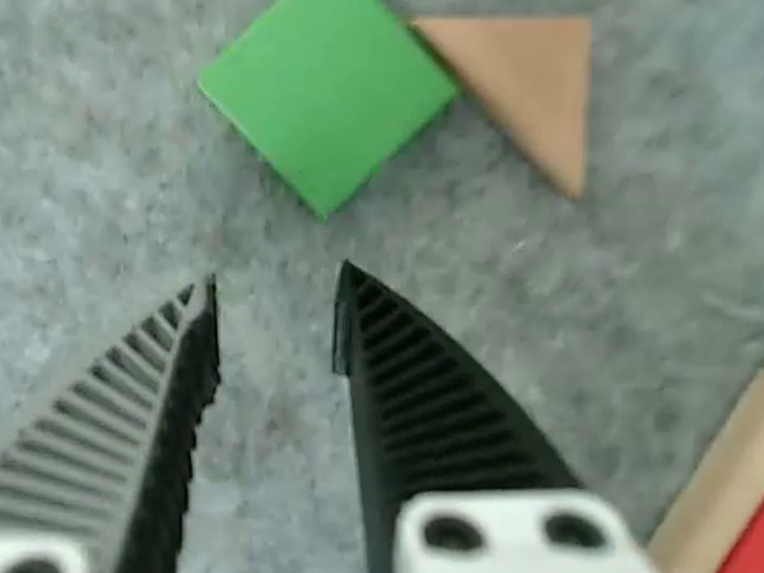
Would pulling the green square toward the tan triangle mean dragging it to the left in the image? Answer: no
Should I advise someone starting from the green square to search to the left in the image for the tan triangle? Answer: no
